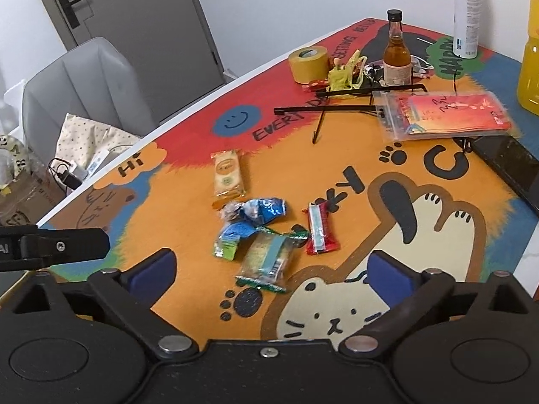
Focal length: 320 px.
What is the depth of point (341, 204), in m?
0.39
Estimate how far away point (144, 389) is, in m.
0.04
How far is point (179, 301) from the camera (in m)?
0.35
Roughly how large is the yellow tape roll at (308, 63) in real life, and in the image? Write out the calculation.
True size ≈ 7.7 cm
Edges: (291, 69), (329, 59)
Size in the image = √((329 − 291)² + (69 − 59)²) = 39 px
